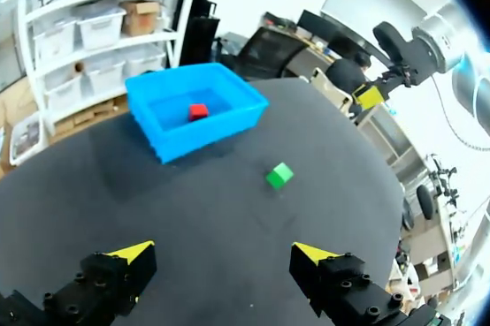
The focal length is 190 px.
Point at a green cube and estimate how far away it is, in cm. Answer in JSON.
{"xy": [280, 174], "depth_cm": 30.2}
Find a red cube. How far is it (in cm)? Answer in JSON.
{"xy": [198, 110], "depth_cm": 32.5}
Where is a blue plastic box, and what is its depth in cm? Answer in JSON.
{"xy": [160, 96], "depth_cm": 35.0}
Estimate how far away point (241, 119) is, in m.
0.330
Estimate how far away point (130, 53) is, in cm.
111.4
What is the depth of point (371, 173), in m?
0.471
